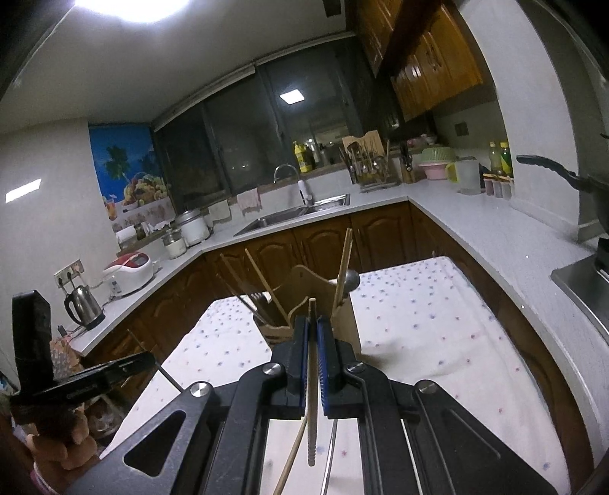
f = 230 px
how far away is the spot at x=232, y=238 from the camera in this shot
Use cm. 155.6cm from the camera.
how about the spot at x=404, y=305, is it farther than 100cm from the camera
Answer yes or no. no
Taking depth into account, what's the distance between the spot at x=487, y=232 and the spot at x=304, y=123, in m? Somewhere around 1.752m.
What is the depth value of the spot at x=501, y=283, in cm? Close to 35.4cm.
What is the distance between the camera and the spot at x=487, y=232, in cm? Its depth is about 51.9cm.
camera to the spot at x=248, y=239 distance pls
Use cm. It's about 147.3cm away.
